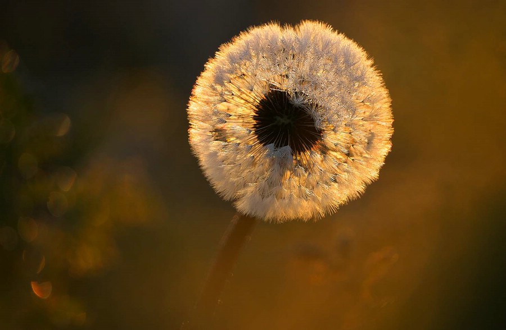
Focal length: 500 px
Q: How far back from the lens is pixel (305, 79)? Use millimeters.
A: 105 millimeters
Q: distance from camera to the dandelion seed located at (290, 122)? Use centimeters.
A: 10.3 centimeters
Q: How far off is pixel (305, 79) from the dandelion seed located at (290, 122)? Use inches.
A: 0.4 inches
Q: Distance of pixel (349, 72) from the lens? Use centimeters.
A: 10.8 centimeters
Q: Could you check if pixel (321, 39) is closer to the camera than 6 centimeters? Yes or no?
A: no
